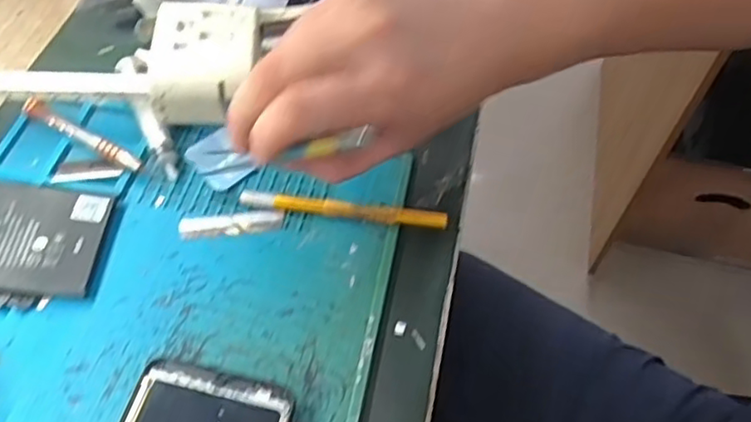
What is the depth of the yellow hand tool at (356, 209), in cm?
35.6
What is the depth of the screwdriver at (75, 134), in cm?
38.9
